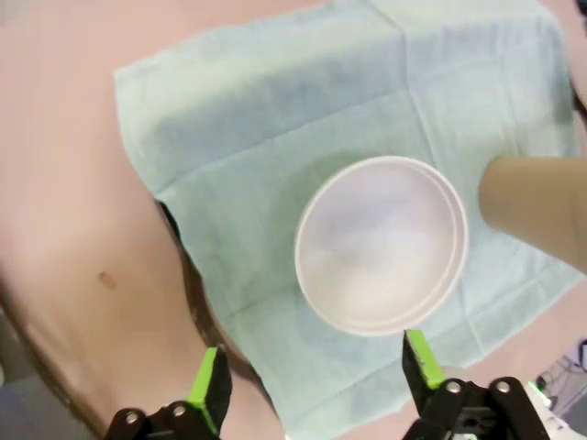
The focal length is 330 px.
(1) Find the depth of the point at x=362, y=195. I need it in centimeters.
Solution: The camera is 22.2 cm from the point at x=362, y=195.
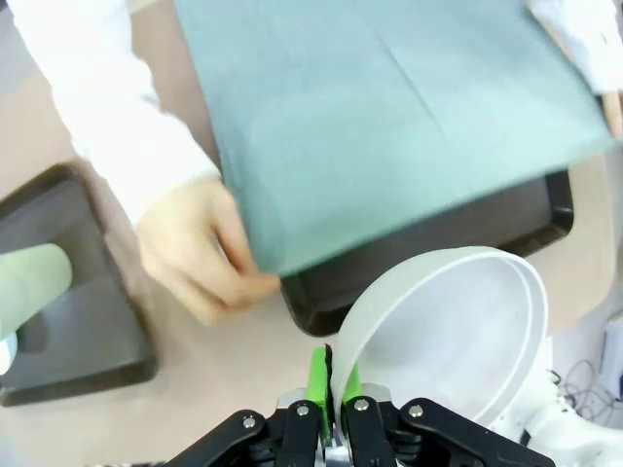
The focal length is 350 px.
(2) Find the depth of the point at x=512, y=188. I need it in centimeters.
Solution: The camera is 42.7 cm from the point at x=512, y=188.
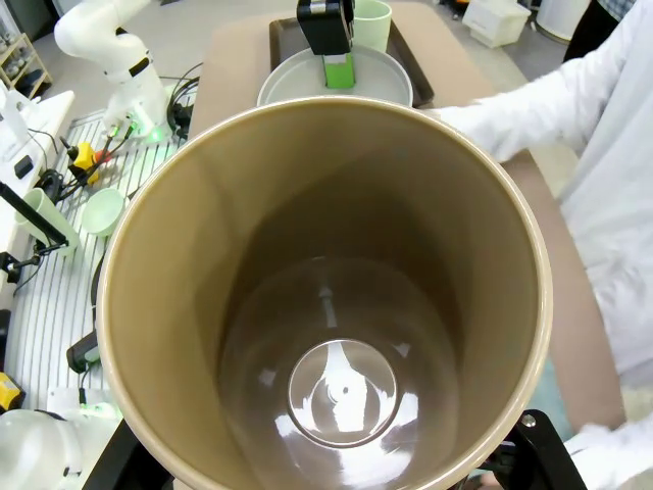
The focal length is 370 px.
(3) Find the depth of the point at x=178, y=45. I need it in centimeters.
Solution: The camera is 237.0 cm from the point at x=178, y=45.
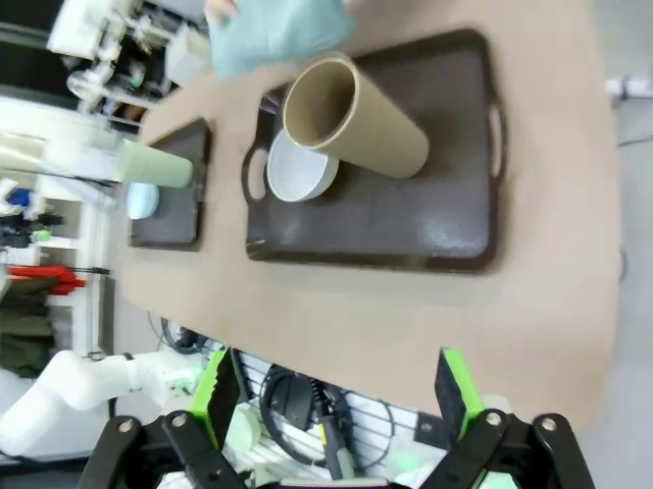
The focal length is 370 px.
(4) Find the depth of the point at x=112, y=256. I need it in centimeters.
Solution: The camera is 350.2 cm from the point at x=112, y=256.
